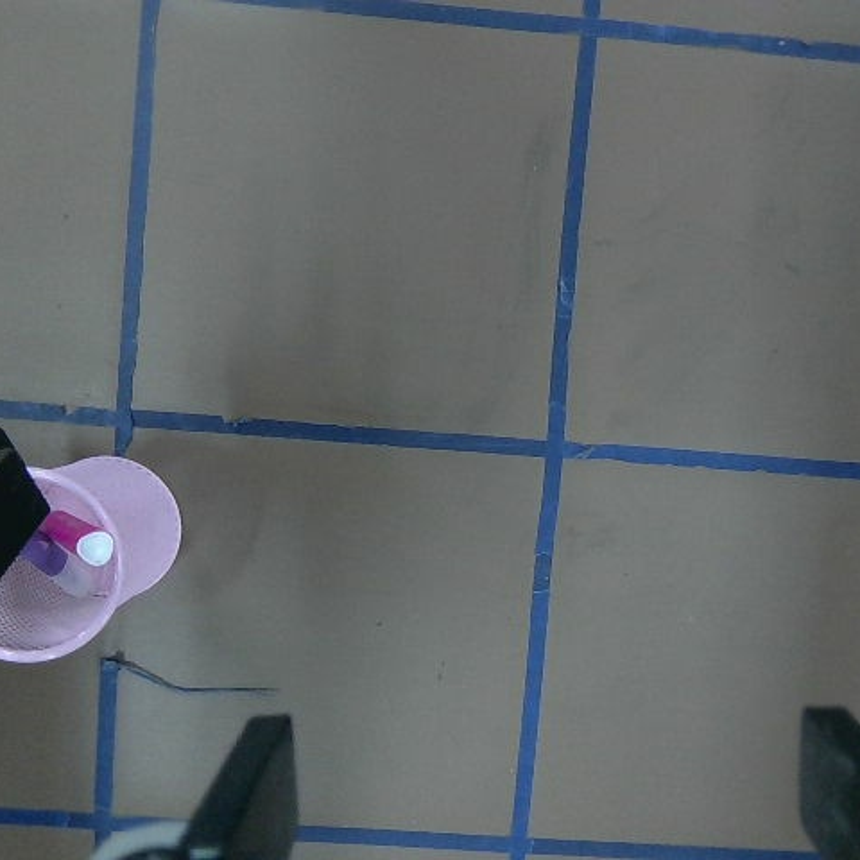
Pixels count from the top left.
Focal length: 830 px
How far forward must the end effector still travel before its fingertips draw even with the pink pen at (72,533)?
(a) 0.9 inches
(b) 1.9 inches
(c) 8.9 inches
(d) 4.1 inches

c

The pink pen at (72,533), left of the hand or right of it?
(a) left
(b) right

a

